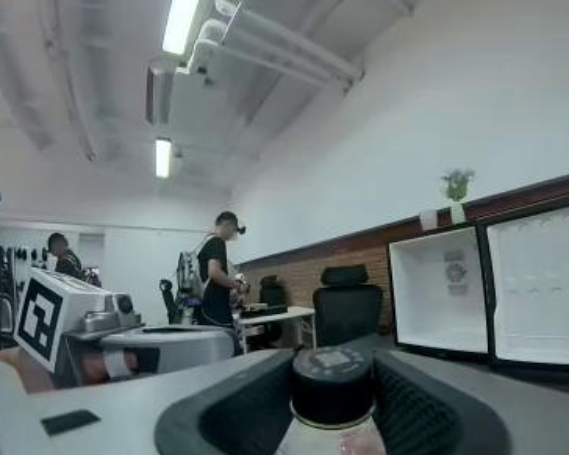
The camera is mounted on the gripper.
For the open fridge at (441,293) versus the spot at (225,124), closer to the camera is the open fridge at (441,293).
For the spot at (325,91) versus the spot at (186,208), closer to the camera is the spot at (325,91).
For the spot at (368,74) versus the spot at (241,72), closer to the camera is the spot at (368,74).
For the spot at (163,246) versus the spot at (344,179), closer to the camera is the spot at (344,179).
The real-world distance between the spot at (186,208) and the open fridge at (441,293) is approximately four hundred eighty-two centimetres.
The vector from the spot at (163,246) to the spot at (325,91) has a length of three hundred ninety-four centimetres.
